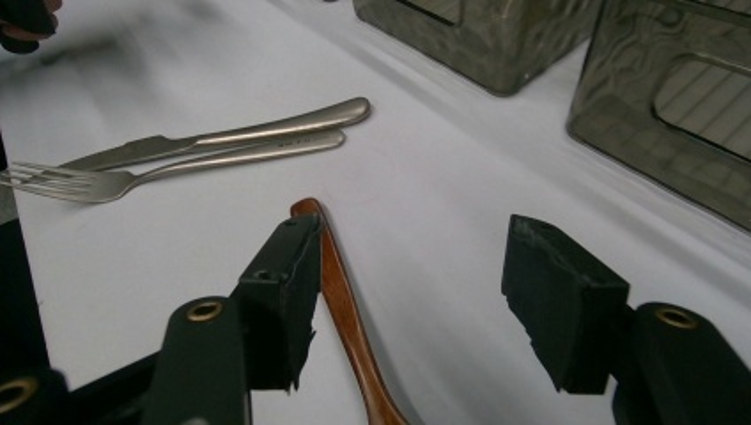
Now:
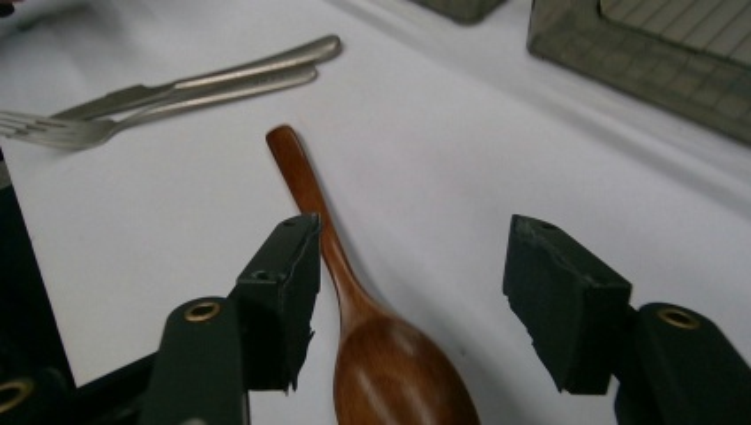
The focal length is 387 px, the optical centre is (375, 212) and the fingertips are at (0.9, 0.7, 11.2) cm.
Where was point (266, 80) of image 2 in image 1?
[291, 142]
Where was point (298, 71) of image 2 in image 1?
[325, 135]
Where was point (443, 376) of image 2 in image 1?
out of view
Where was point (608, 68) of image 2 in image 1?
[654, 160]
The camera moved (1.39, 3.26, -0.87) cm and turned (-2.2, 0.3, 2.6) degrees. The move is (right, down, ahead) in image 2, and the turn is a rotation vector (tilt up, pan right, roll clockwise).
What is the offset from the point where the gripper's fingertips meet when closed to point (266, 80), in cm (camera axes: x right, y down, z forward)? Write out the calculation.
Same point in image 1: (291, 142)
Lens distortion: small
Without the rotation = (291, 142) rotated by (2.2, -0.3, -2.6) degrees = (285, 130)
Disparity in y = 130 − 80 = 50 px
Pixels from centre = 130 − 212 = -82 px
Depth = (focal length × move down − pixels from centre × move ahead) ÷ disparity = (387 × 3.26 − (-82) × (-0.87)) ÷ 50 = (1261.62 − 71.34) ÷ 50 = 1190.28 ÷ 50 = 23.8 cm
Right of the camera = (x − centre x) × depth ÷ focal length = (266 − 375) × 23.8 ÷ 387 = -6.7 cm
Down from the camera = (y − centre y) × depth ÷ focal length = (80 − 212) × 23.8 ÷ 387 = -8.1 cm
Offset = (right, down, depth) − fingertips = (-6.7, -8.1, 23.8) − (0.9, 0.7, 11.2) = (-7.6, -8.8, 12.6) cm
Between the fingers? no
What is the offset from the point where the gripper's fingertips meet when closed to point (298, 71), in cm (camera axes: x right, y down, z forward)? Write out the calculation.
Same point in image 1: (325, 135)
Lens distortion: small
Without the rotation = (325, 135) rotated by (2.2, -0.3, -2.6) degrees = (319, 122)
Disparity in y = 122 − 71 = 51 px
Pixels from centre = 122 − 212 = -90 px
Depth = (focal length × move down − pixels from centre × move ahead) ÷ disparity = (387 × 3.26 − (-90) × (-0.87)) ÷ 51 = (1261.62 − 78.3) ÷ 51 = 1183.32 ÷ 51 = 23.2 cm
Right of the camera = (x − centre x) × depth ÷ focal length = (298 − 375) × 23.2 ÷ 387 = -4.6 cm
Down from the camera = (y − centre y) × depth ÷ focal length = (71 − 212) × 23.2 ÷ 387 = -8.5 cm
Offset = (right, down, depth) − fingertips = (-4.6, -8.5, 23.2) − (0.9, 0.7, 11.2) = (-5.5, -9.2, 12.0) cm
Between the fingers? no
